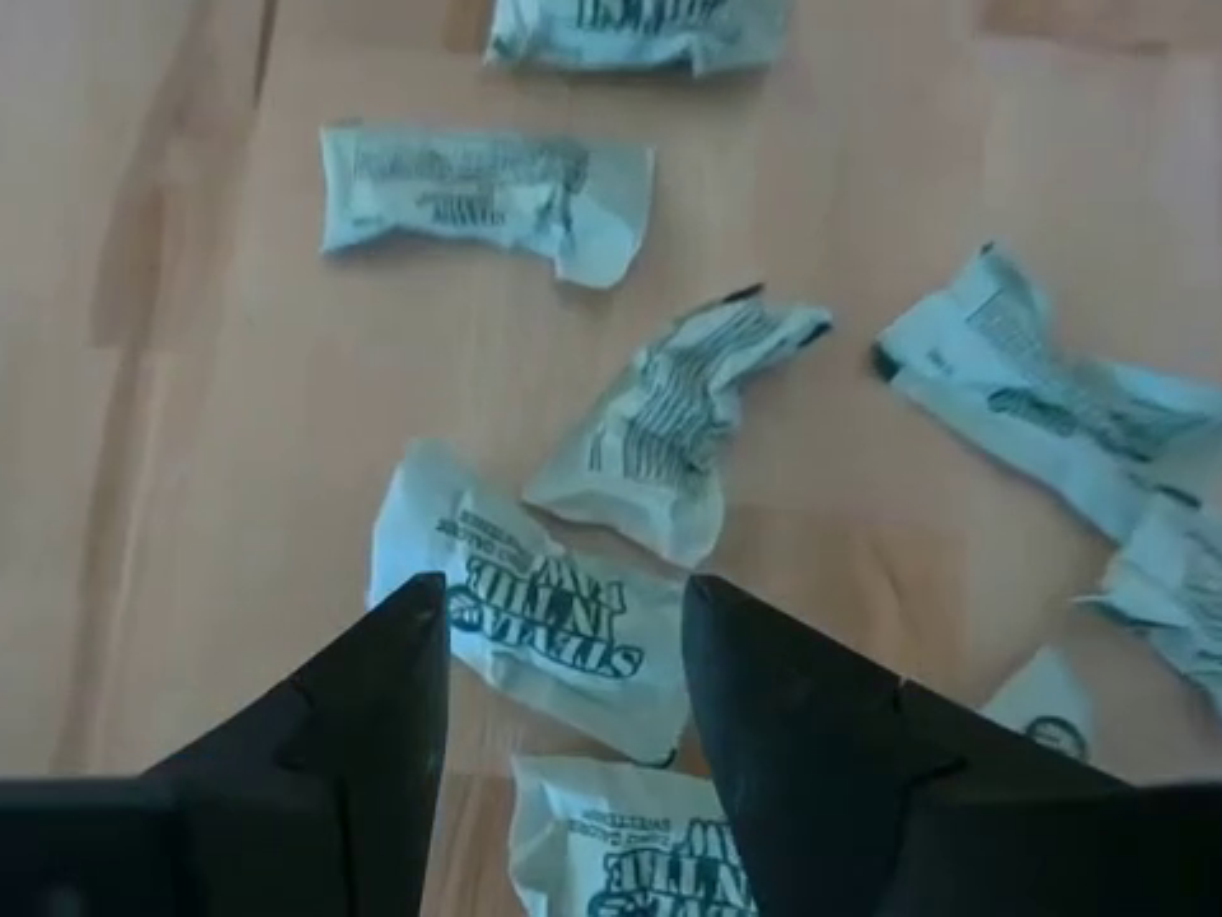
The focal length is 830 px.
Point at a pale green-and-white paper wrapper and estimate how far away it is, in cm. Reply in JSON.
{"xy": [563, 620], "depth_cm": 12.9}
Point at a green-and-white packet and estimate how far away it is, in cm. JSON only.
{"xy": [546, 194], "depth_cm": 13.8}
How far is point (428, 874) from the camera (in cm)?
12.9
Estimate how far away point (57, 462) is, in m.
0.143
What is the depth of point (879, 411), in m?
0.139
